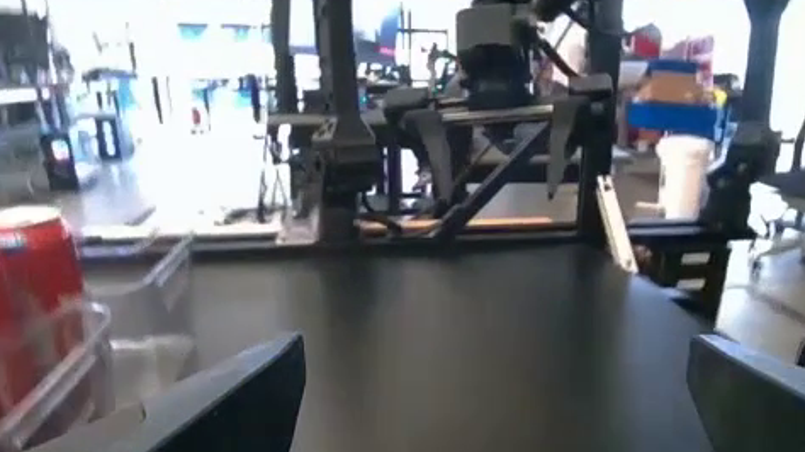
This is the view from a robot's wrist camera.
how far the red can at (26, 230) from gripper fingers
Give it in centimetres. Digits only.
37.7
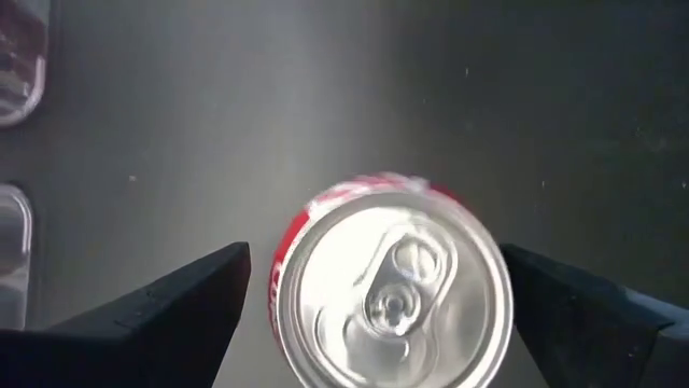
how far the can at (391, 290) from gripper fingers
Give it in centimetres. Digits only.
3.2
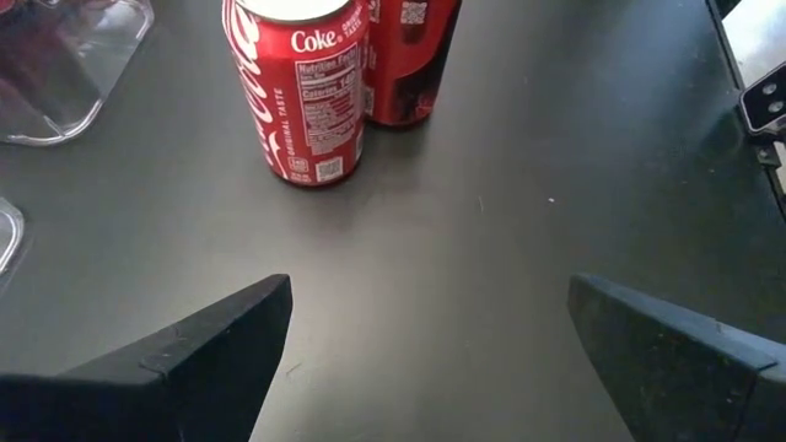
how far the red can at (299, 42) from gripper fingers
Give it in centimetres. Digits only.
11.8
